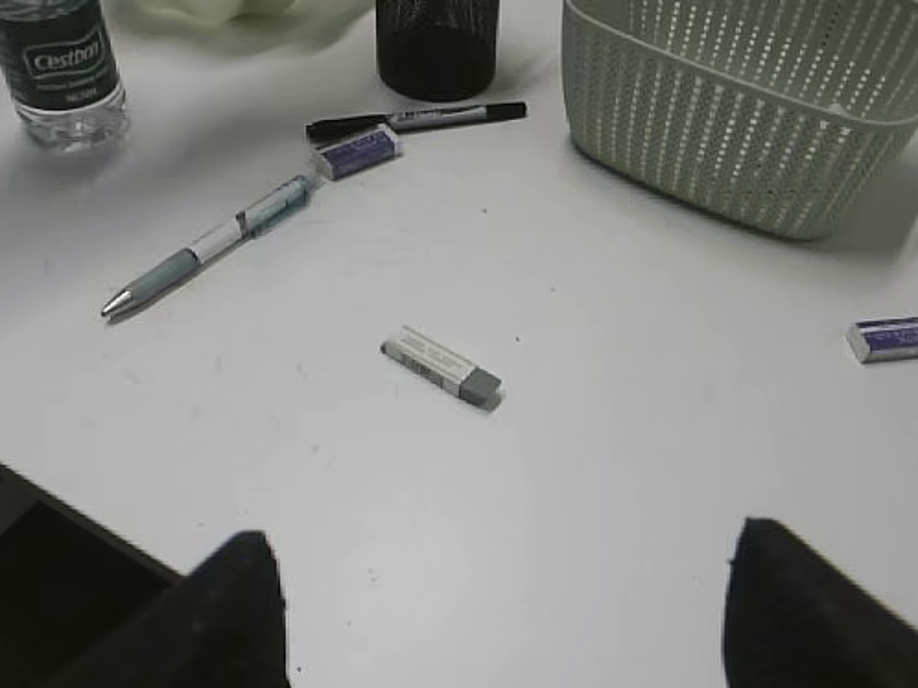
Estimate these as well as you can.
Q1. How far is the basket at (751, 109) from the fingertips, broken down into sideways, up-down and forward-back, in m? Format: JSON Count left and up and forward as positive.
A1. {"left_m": -0.127, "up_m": 0.021, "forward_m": 0.369}

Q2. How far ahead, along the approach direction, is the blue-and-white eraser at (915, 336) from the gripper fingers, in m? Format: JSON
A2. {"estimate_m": 0.328}

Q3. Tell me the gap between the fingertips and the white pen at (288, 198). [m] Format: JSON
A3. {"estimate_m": 0.407}

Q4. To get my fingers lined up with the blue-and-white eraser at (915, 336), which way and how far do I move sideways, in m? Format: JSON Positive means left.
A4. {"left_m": -0.210}

